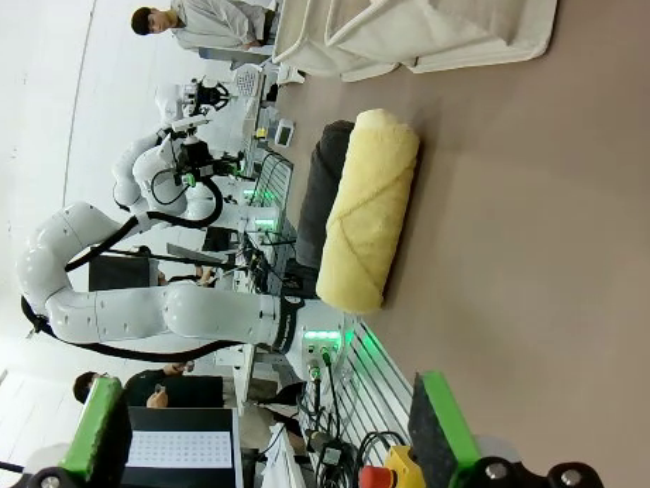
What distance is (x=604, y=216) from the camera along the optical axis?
286 mm

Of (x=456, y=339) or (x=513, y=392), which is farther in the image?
(x=456, y=339)

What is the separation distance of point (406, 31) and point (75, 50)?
4.281 m

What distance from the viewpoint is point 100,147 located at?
4.101 metres

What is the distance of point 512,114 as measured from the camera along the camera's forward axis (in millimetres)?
397

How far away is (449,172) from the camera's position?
1.621ft

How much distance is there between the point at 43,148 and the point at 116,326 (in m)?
3.668

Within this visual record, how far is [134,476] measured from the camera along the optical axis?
1210 millimetres

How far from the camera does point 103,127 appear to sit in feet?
13.304

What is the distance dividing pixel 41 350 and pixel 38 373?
331mm

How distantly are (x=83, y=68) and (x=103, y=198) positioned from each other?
118.5cm

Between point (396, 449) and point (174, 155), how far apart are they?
823 millimetres

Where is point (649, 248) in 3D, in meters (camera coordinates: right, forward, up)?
(0.184, 0.247, -0.002)

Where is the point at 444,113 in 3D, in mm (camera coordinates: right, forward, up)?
(129, 519, 138)

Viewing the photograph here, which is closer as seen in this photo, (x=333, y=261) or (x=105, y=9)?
(x=333, y=261)

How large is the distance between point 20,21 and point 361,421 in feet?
14.260

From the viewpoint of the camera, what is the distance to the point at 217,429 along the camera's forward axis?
1418mm

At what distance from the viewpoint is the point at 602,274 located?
28.1 cm

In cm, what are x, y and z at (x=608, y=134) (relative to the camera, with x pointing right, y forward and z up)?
(18.3, 28.8, 7.0)

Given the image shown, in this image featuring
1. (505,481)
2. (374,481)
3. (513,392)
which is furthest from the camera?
(374,481)

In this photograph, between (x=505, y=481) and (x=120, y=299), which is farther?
(x=120, y=299)

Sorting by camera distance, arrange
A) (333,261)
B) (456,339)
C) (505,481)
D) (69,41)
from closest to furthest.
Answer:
(505,481)
(456,339)
(333,261)
(69,41)

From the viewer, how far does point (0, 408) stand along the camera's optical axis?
2996 millimetres
